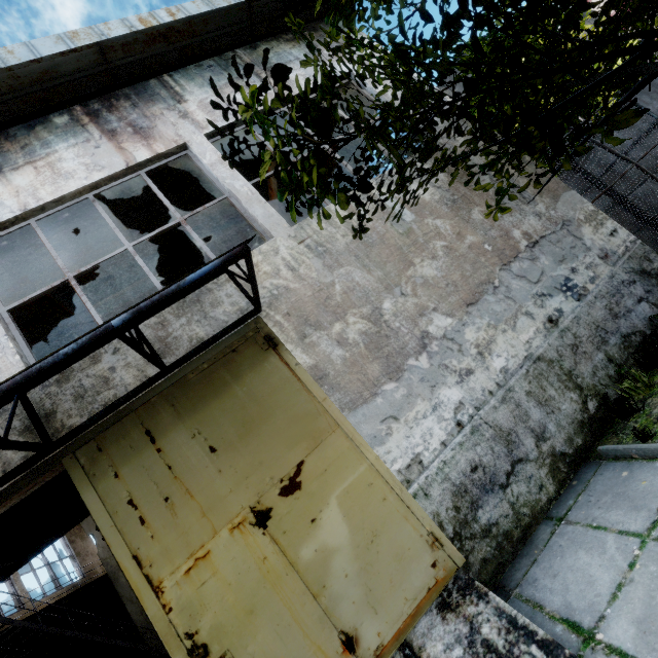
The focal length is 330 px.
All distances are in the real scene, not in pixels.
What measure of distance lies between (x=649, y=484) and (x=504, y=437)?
1413 millimetres

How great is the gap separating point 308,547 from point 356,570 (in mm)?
576

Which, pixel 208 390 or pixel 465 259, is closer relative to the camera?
pixel 208 390

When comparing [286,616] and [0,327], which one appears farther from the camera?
[0,327]

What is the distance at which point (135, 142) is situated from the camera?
5848 mm

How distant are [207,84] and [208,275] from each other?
566 cm

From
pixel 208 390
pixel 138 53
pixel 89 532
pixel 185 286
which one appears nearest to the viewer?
pixel 185 286

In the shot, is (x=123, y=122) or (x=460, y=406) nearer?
(x=460, y=406)

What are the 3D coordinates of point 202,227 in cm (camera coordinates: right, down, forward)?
(-410, -327, 1063)

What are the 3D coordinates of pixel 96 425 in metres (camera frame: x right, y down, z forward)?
(-2.83, 1.17, 4.00)

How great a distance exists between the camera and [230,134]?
3547mm

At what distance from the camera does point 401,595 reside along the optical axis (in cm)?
361

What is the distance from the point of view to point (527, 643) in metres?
2.71

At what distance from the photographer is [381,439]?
427 cm

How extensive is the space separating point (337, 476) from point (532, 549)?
237cm

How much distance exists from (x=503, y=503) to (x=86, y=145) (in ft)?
27.8

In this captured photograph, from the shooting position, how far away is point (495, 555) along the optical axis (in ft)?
12.7

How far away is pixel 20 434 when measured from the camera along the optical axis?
12.7 ft

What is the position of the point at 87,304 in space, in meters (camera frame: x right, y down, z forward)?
(-3.48, -0.35, 4.75)

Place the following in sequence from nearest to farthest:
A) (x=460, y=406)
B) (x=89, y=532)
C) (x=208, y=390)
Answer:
(x=208, y=390), (x=460, y=406), (x=89, y=532)

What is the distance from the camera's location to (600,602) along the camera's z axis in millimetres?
2734

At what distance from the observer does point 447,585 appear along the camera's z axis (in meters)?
3.69

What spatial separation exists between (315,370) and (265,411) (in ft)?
2.78
